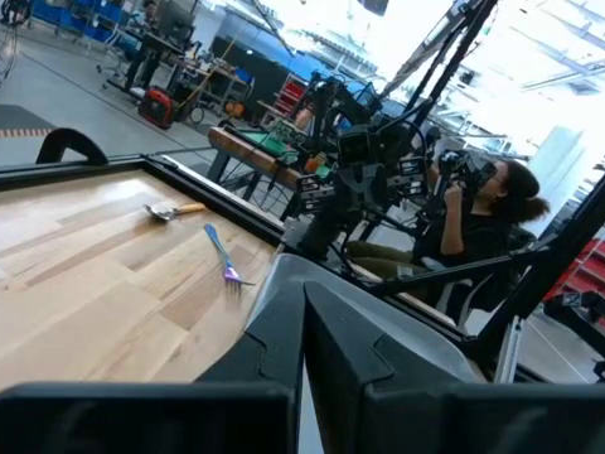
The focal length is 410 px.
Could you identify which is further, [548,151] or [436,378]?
[548,151]

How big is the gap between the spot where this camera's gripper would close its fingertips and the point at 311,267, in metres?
0.608

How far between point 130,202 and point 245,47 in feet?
16.323

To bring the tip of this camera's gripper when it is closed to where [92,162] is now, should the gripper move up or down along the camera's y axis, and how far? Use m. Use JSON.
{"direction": "up", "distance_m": 0.123}

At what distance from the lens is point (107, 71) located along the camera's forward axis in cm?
539.9

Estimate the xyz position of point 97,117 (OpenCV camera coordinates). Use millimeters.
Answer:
(-2105, -1121, 4024)

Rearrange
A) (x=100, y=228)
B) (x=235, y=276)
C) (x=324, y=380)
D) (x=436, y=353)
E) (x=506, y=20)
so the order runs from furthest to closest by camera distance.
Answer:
(x=506, y=20) > (x=436, y=353) > (x=235, y=276) > (x=100, y=228) > (x=324, y=380)

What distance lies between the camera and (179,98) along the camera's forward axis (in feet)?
16.939

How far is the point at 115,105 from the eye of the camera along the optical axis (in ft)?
15.812

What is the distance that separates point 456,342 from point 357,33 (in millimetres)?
4869

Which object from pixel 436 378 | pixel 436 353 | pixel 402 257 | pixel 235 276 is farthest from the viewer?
pixel 402 257

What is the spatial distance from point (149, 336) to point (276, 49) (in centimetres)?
519.1

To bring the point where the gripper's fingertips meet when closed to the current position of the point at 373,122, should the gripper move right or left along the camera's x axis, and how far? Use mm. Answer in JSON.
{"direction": "right", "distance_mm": 111}

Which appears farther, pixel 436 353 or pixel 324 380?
pixel 436 353

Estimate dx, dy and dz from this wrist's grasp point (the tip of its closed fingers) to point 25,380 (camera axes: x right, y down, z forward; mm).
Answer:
(-193, 86, 155)

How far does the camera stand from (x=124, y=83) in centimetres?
527.6

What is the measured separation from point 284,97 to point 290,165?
3.420 meters

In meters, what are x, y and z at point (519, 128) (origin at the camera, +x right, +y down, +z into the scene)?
(2.508, -1.147, 4.933)

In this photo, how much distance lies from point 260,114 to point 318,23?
1280 mm

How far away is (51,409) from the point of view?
0.033 meters

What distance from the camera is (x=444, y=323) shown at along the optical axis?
822 mm

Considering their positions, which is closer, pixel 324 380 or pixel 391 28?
pixel 324 380

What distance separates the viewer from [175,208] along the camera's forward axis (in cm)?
67.3

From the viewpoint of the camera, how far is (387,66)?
16.249 feet

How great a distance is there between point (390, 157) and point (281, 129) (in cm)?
173.2

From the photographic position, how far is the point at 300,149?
2093 mm

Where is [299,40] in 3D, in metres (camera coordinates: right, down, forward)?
(-0.048, -2.289, 5.040)
